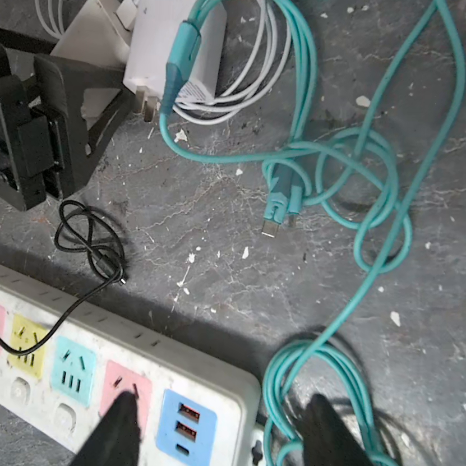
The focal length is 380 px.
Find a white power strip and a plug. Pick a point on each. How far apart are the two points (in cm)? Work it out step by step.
White power strip: pixel (198, 402), depth: about 20.3 cm
Plug: pixel (284, 188), depth: about 19.8 cm
Gap across the image: about 11.8 cm
Depth gap = 20.3 - 19.8 = 0.5 cm
Straight-line distance = sqrt(gap across the image^2 + depth gap^2) = sqrt(11.8^2 + 0.5^2) = 11.8 cm
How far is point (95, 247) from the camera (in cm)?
26.1
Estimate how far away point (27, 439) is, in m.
0.299
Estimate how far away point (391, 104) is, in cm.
19.3
